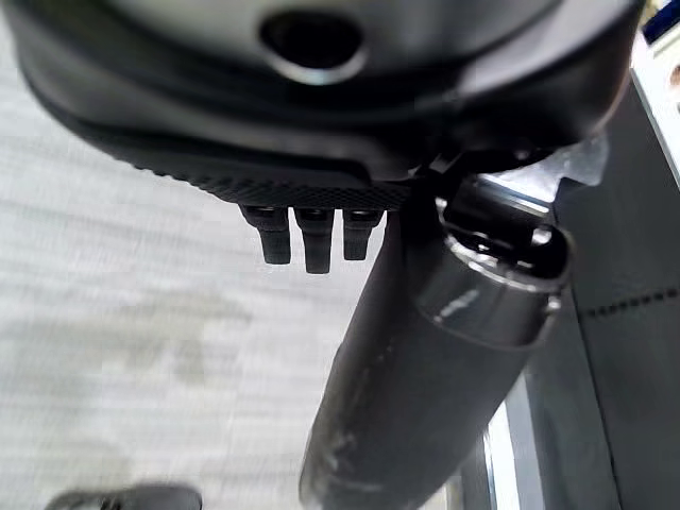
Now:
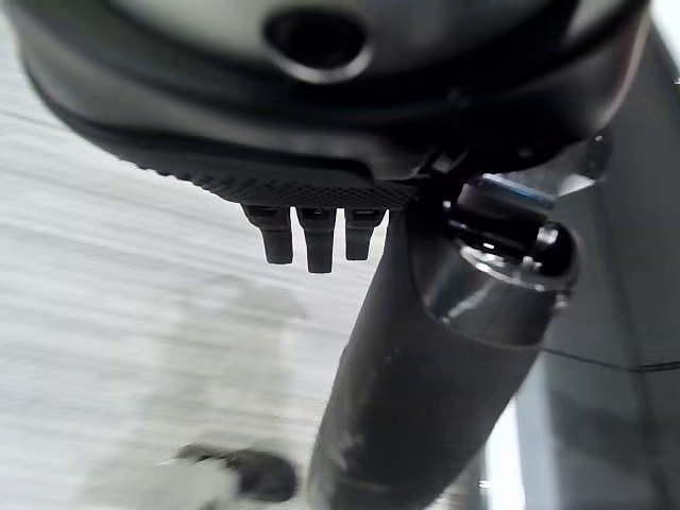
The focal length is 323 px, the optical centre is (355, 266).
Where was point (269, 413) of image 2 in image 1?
[313, 350]
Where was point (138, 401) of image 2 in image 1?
[201, 345]
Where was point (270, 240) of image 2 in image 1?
on the gripper
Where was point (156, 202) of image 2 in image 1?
hidden
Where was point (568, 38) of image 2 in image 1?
on the gripper
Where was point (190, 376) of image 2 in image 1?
[242, 322]
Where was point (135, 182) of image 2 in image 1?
hidden
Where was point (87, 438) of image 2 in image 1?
[161, 379]
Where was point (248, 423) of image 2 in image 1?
[297, 358]
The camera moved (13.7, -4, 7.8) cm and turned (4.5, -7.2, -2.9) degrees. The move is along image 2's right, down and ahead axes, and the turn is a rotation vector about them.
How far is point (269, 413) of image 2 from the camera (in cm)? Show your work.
Match in image 1: (313, 350)
Lens distortion: small
Corrected for the turn = (313, 350) rotated by (-4.5, 7.2, 2.9) degrees = (348, 376)
Parallax in x = 348 − 269 = 79 px
Pixels from centre = 348 − 355 = -7 px
Depth = (focal length × move right − pixels from centre × move ahead) ÷ parallax = (323 × 13.7 − (-7) × 7.8) ÷ 79 = (4425.1 − (-54.6)) ÷ 79 = 4479.7 ÷ 79 = 56.7 cm
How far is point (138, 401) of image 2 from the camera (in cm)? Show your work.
Match in image 1: (201, 345)
Lens distortion: small
Corrected for the turn = (201, 345) rotated by (-4.5, 7.2, 2.9) degrees = (241, 361)
Parallax in x = 241 − 138 = 103 px
Pixels from centre = 241 − 355 = -114 px
Depth = (focal length × move right − pixels from centre × move ahead) ÷ parallax = (323 × 13.7 − (-114) × 7.8) ÷ 103 = (4425.1 − (-889.2)) ÷ 103 = 5314.3 ÷ 103 = 51.6 cm
